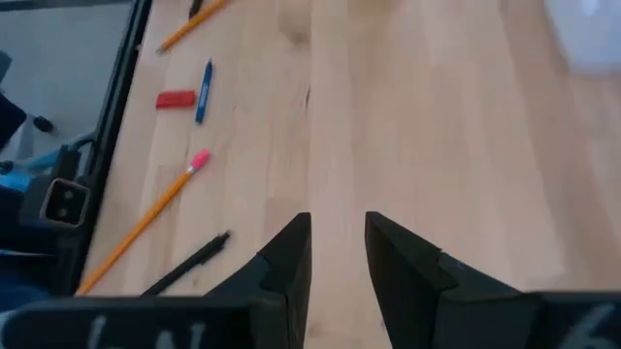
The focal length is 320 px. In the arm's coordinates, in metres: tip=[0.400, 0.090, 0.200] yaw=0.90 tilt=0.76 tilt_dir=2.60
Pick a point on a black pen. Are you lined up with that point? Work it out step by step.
Black pen: at (214, 246)
Going straight down, the gripper lands at: (347, 276)
Offset right in the picture ≈ -0.130 m
Offset up in the picture ≈ 0.028 m
Picture right, in the arm's axes = (cos(yaw), sin(yaw)) = (cos(0.90), sin(0.90)) = (0.622, 0.783)
Picture up, in the arm's axes = (-sin(yaw), cos(yaw)) = (-0.783, 0.622)
Move = offset right × picture right + offset up × picture up = -0.130 × (0.622, 0.783) + 0.028 × (-0.783, 0.622) = (-0.103, -0.084) m
New position = tip + move = (0.400, 0.090) + (-0.103, -0.084) = (0.297, 0.006) m
Distance to move = √((-0.103)² + (-0.084)²) = 0.133 m
Lined up (within 0.02 m)? 0.133 ≥ 0.02, so no
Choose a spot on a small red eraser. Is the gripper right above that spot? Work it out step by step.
Small red eraser: at (171, 98)
Going straight down, the gripper lands at: (347, 276)
Offset right in the picture ≈ -0.207 m
Offset up in the picture ≈ 0.209 m
Picture right, in the arm's axes = (cos(yaw), sin(yaw)) = (cos(0.90), sin(0.90)) = (0.622, 0.783)
Picture up, in the arm's axes = (-sin(yaw), cos(yaw)) = (-0.783, 0.622)
Move = offset right × picture right + offset up × picture up = -0.207 × (0.622, 0.783) + 0.209 × (-0.783, 0.622) = (-0.292, -0.032) m
New position = tip + move = (0.400, 0.090) + (-0.292, -0.032) = (0.108, 0.058) m
Distance to move = √((-0.292)² + (-0.032)²) = 0.294 m
Lined up (within 0.02 m)? 0.294 ≥ 0.02, so no
